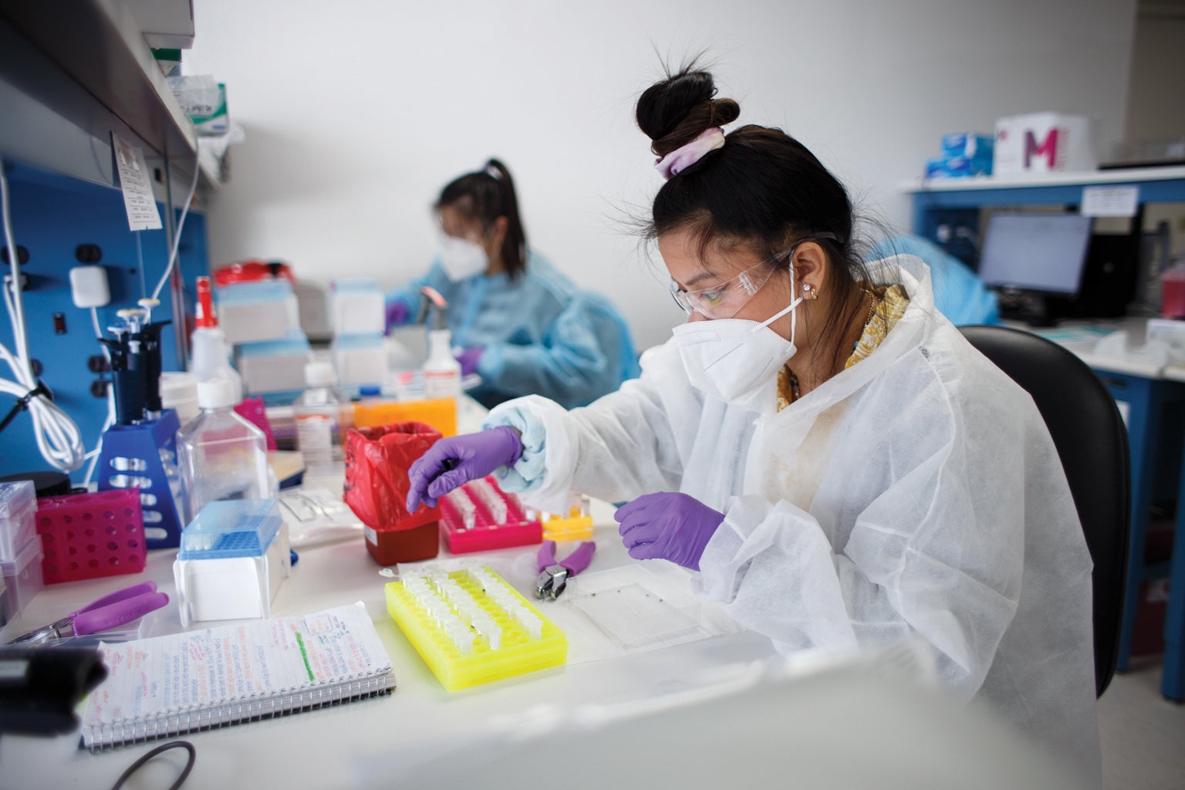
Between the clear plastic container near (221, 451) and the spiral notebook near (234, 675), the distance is 365mm.
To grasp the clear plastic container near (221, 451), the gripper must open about 97mm.
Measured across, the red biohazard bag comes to 95mm.
